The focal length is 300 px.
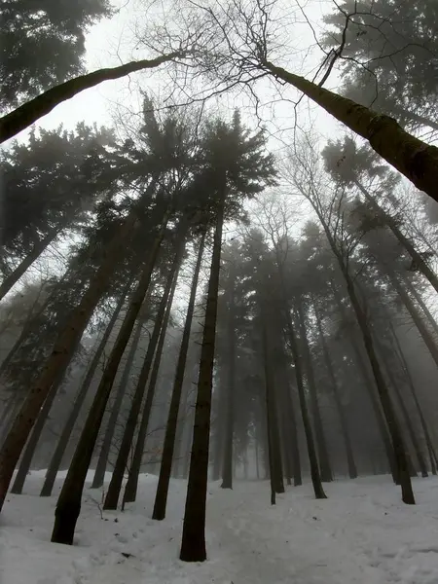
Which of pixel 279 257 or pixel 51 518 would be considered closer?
pixel 51 518

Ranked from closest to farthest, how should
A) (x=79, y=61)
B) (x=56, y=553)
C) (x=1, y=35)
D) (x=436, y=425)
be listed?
1. (x=56, y=553)
2. (x=1, y=35)
3. (x=79, y=61)
4. (x=436, y=425)

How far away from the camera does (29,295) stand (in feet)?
78.5

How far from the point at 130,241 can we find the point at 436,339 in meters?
22.1

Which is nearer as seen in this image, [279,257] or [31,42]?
[31,42]

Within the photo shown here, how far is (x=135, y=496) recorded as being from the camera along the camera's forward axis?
36.5 feet

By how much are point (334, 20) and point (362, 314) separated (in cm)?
1373

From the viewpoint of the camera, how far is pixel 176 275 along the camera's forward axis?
15.1 metres

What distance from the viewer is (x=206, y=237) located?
1160 centimetres

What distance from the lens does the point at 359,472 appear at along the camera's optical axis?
2917 centimetres

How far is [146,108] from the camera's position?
8820mm

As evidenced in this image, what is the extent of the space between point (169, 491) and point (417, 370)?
958 inches

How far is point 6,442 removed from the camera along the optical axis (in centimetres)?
552

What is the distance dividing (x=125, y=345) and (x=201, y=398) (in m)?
2.56

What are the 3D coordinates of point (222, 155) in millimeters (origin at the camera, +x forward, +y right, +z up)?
(10359, 119, 4764)

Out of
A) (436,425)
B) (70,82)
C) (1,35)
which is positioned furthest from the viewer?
(436,425)

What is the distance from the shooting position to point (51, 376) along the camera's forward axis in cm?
632

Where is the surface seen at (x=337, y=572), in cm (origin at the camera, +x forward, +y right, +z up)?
(522, 208, -493)

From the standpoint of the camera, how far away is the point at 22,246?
48.5 feet

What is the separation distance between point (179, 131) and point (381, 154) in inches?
454

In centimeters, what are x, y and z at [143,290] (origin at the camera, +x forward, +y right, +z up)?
(820, -208, 4)

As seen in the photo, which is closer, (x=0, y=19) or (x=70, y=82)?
(x=70, y=82)

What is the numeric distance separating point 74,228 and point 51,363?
14366 millimetres
